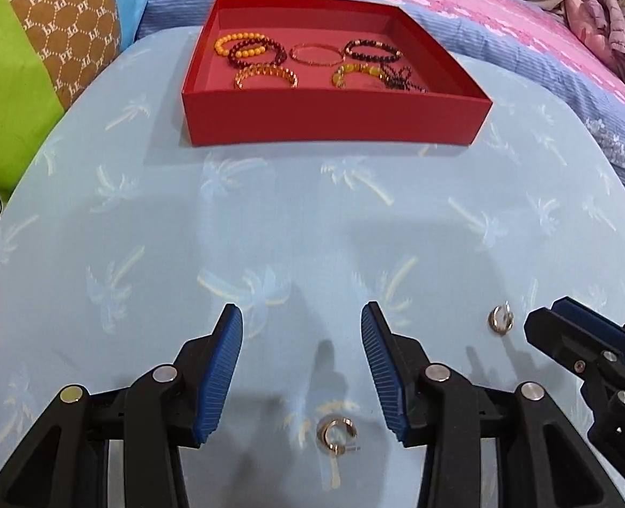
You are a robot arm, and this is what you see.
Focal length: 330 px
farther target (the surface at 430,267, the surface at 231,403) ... The surface at 430,267
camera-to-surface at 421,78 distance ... 31.8 centimeters
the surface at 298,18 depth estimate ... 34.2 centimeters
